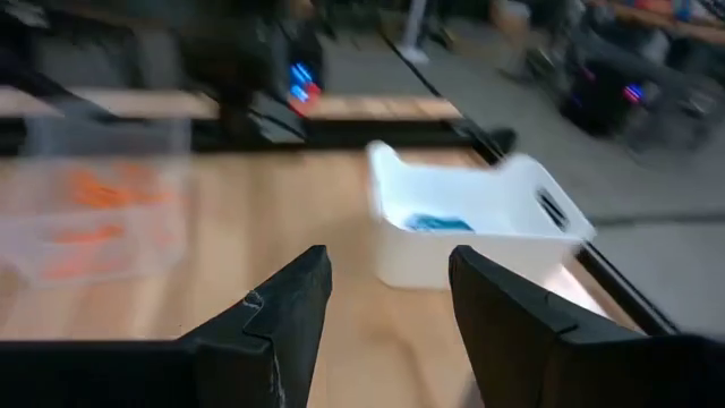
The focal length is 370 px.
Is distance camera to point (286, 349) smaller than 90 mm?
yes
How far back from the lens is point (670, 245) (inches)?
75.2 in
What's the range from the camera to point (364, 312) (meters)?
0.326 m
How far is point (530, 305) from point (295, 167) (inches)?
17.4 in
